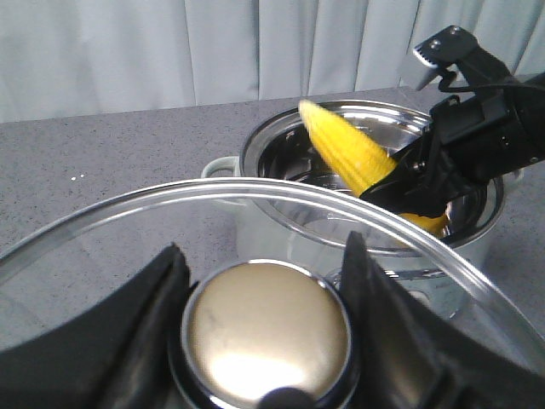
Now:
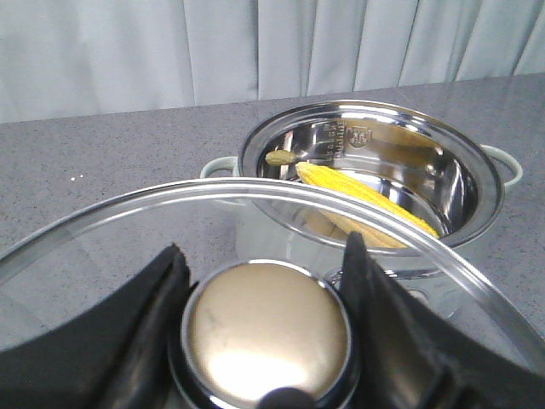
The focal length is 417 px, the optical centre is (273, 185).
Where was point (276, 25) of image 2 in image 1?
[277, 25]
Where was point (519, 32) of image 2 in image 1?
[520, 33]
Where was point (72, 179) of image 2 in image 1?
[73, 179]
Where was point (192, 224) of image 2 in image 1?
[193, 224]
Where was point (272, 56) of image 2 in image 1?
[272, 56]
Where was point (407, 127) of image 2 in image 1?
[408, 127]
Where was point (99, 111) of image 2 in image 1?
[99, 111]
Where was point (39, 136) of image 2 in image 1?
[40, 136]
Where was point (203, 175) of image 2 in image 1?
[204, 175]
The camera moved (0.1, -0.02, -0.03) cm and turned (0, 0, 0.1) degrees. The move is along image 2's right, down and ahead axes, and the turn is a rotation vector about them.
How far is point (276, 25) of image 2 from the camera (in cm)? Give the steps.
Same point in image 1: (277, 25)
Lens distortion: small
With the camera's turn undone = (277, 25) rotated by (0, 0, -0.1) degrees = (277, 25)
Shift in x = 277 - 276 = 1 px, too small to triangulate
Depth ~ 68.1 cm
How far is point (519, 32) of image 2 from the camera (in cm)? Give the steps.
Same point in image 1: (520, 33)
Lens distortion: small
With the camera's turn undone = (520, 33) rotated by (0, 0, -0.1) degrees = (520, 33)
Shift in x = 520 - 519 = 1 px, too small to triangulate
Depth ~ 81.6 cm
